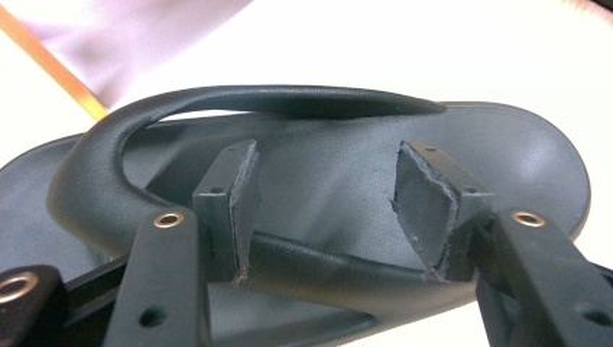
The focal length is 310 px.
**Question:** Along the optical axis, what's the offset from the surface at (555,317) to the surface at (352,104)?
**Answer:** 12.2 centimeters

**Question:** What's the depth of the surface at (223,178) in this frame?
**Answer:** 8.2 centimeters

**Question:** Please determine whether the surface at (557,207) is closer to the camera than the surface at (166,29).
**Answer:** Yes

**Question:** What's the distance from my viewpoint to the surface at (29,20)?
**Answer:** 21.8 centimeters

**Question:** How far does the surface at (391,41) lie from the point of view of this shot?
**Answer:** 22.3 centimeters

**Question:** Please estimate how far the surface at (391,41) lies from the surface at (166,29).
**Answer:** 15.8 centimeters

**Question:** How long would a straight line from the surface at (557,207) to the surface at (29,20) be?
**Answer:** 35.7 centimeters

